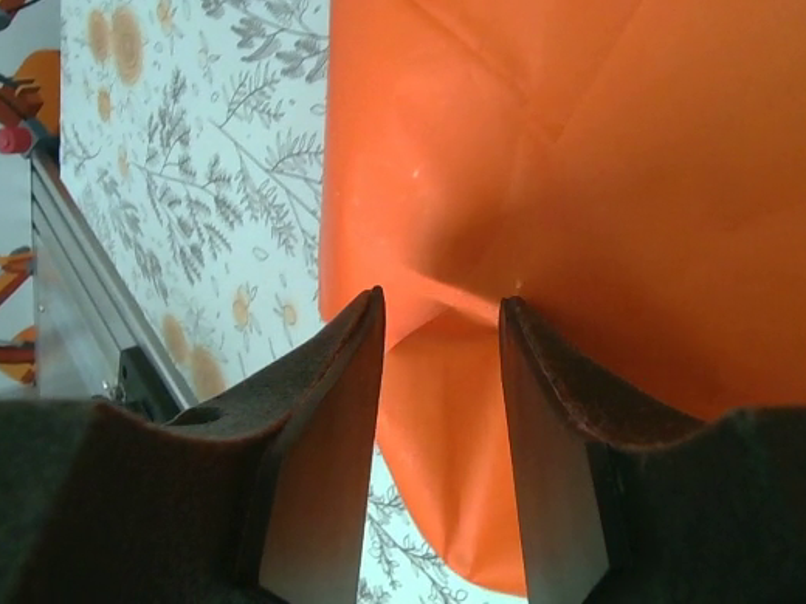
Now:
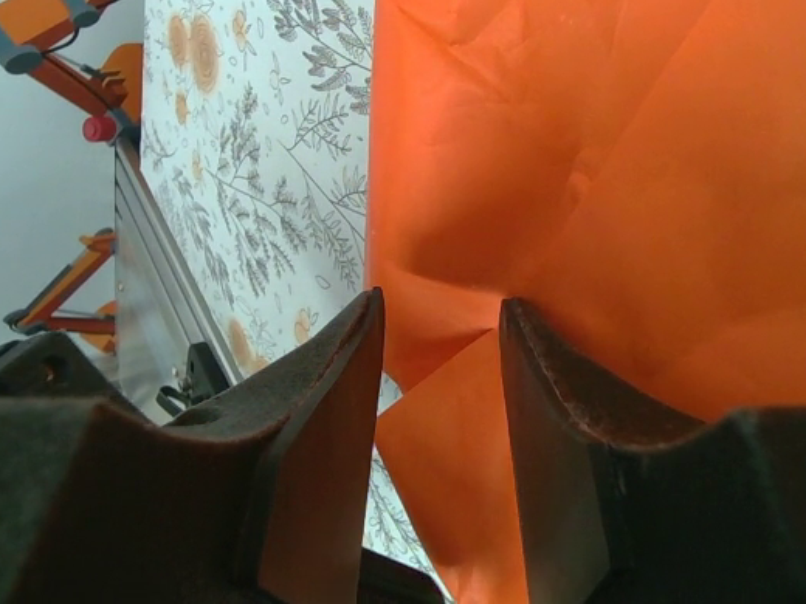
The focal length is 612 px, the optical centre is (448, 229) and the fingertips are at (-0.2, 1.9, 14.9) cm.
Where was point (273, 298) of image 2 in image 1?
[209, 282]
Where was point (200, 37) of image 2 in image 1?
[123, 29]
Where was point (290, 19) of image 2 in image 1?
out of view
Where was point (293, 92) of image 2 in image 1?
[223, 67]
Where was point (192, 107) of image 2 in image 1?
[117, 102]
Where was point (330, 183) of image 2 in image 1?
[264, 151]
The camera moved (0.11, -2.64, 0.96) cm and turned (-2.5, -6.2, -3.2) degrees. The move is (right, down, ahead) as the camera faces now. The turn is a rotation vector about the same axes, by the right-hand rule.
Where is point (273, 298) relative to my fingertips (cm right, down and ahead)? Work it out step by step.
Match in image 1: (209, 282)
Lens distortion: small
Corrected for the turn = (209, 282) rotated by (2.5, 6.2, 3.2) degrees = (281, 243)
Parallax in y = 243 - 298 = -55 px
Pixels from centre = 243 - 229 = 14 px
Depth = (focal length * move down - pixels from centre * move ahead) / parallax = (612 * (-2.64) - 14 * 0.96) / (-55) = (-1615.68 - 13.44) / (-55) = -1629.12 / (-55) = 29.6 cm
Right of the camera = (x - centre x) * depth / focal length = (273 - 448) * 29.6 / 612 = -8.5 cm
Down from the camera = (y - centre y) * depth / focal length = (298 - 229) * 29.6 / 612 = 3.3 cm
From the fingertips = (right, down, depth) - fingertips = (-8.5, 3.3, 29.6) - (-0.2, 1.9, 14.9) = (-8.3, 1.4, 14.7) cm
If I closed now, would that point be between the fingertips? no
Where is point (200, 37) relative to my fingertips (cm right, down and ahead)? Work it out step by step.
Match in image 1: (123, 29)
Lens distortion: small
Corrected for the turn = (123, 29) rotated by (2.5, 6.2, 3.2) degrees = (211, -6)
Parallax in y = -6 - 37 = -43 px
Pixels from centre = -6 - 229 = -235 px
Depth = (focal length * move down - pixels from centre * move ahead) / parallax = (612 * (-2.64) - (-235) * 0.96) / (-43) = (-1615.68 - (-225.6)) / (-43) = -1390.08 / (-43) = 32.3 cm
Right of the camera = (x - centre x) * depth / focal length = (200 - 448) * 32.3 / 612 = -13.1 cm
Down from the camera = (y - centre y) * depth / focal length = (37 - 229) * 32.3 / 612 = -10.1 cm
From the fingertips = (right, down, depth) - fingertips = (-13.1, -10.1, 32.3) - (-0.2, 1.9, 14.9) = (-12.9, -12.0, 17.4) cm
If I closed now, would that point be between the fingertips? no
